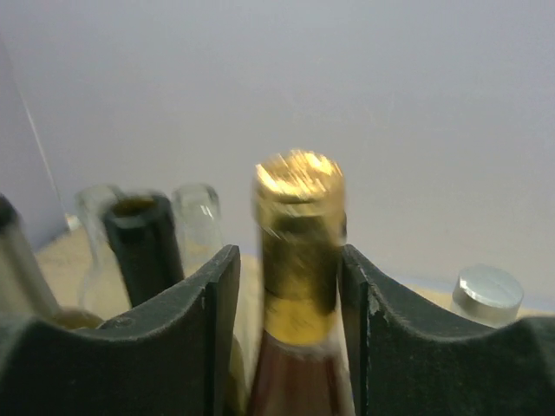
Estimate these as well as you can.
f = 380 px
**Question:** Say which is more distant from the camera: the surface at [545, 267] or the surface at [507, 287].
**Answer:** surface at [545, 267]

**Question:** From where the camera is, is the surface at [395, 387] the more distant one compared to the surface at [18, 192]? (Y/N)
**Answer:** N.

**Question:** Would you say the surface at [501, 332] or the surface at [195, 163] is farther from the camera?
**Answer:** surface at [195, 163]

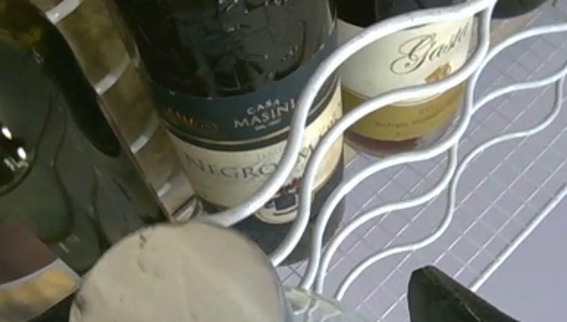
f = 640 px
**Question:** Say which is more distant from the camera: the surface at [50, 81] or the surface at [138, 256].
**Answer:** surface at [50, 81]

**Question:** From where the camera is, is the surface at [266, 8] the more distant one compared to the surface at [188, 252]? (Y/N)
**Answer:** Y.

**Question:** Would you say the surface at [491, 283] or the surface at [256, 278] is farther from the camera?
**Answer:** surface at [491, 283]

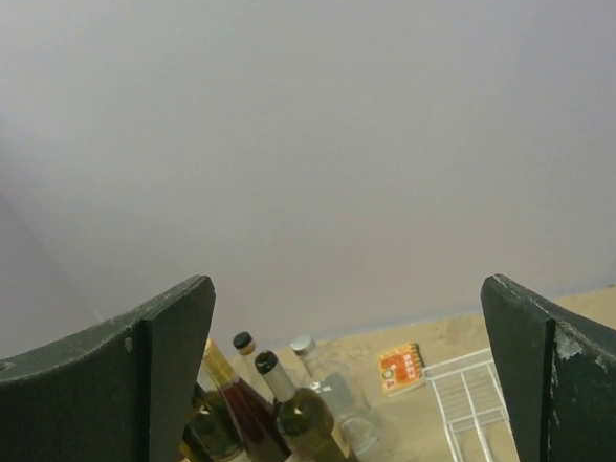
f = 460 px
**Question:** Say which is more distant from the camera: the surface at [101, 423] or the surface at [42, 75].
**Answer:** surface at [42, 75]

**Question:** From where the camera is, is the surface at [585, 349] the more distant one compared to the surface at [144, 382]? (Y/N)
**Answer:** N.

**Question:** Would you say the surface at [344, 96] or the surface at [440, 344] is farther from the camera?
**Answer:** surface at [440, 344]

